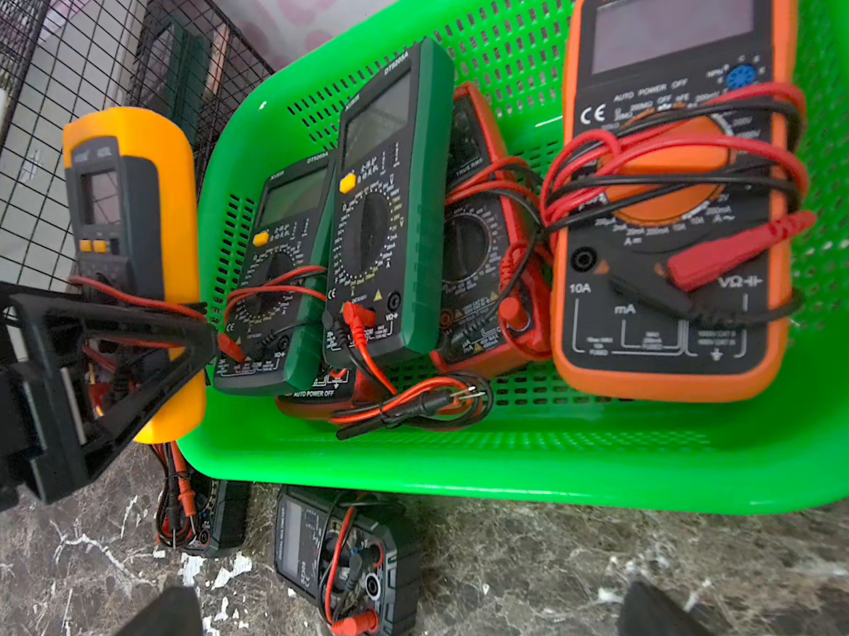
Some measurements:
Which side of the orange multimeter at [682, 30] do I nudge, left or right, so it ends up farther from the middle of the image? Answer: left
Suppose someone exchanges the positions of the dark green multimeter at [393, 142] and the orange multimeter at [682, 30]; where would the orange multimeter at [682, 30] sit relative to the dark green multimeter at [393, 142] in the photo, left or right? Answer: left
